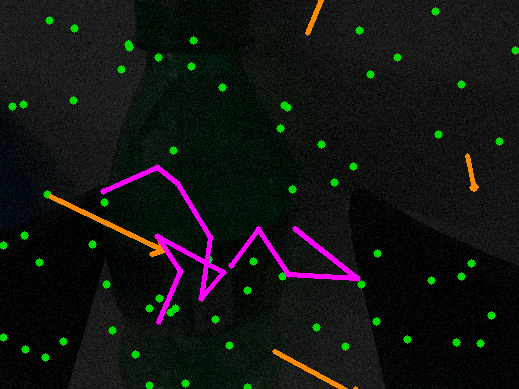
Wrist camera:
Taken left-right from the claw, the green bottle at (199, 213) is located 6 millimeters to the left.
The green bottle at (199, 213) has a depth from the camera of 108 millimeters.
